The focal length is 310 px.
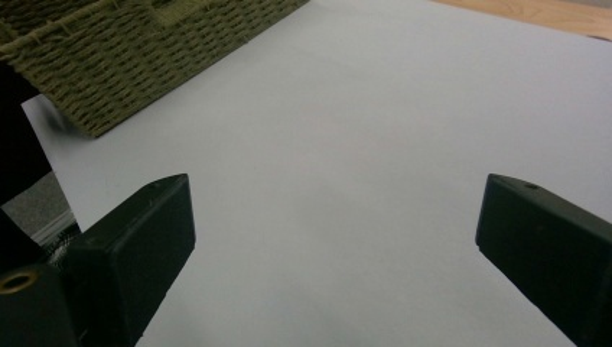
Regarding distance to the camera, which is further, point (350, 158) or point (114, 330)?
point (350, 158)

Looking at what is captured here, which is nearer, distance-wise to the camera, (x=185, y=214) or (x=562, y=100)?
(x=185, y=214)

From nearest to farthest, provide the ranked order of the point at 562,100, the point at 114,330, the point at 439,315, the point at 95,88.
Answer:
the point at 114,330 < the point at 439,315 < the point at 562,100 < the point at 95,88

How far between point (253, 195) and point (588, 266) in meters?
0.251

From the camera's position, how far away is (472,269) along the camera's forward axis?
0.712 ft

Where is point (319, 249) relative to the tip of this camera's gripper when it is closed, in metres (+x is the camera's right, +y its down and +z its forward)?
(0.002, 0.054, 0.136)

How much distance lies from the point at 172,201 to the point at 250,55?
1.282ft

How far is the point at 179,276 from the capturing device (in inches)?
10.09

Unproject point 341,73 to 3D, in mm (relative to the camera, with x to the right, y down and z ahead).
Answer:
(43, -119, 372)

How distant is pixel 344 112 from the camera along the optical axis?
1.091ft

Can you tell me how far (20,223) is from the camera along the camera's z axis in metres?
1.229

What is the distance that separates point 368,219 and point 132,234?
0.212 m

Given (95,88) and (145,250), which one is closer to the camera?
(145,250)

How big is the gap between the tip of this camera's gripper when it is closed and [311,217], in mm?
157

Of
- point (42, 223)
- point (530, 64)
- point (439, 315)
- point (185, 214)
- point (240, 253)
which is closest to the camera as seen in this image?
point (185, 214)

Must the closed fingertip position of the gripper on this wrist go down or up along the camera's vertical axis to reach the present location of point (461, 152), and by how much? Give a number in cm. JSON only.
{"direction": "up", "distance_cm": 2.5}

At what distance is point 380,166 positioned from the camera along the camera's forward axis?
0.283m

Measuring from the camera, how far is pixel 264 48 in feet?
1.421

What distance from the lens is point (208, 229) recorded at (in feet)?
0.914

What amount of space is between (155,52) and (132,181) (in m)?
0.161

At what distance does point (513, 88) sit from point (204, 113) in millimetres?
333

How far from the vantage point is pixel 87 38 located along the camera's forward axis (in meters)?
0.329

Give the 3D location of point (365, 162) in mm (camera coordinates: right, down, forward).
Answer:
(56, -10, 289)

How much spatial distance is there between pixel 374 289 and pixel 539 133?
0.199 meters

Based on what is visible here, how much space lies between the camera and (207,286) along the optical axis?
0.812 ft

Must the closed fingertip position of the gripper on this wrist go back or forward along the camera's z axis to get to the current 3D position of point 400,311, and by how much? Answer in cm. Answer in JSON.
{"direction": "forward", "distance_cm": 9.9}

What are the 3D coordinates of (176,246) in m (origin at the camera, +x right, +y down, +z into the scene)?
(-0.034, 0.019, 0.082)
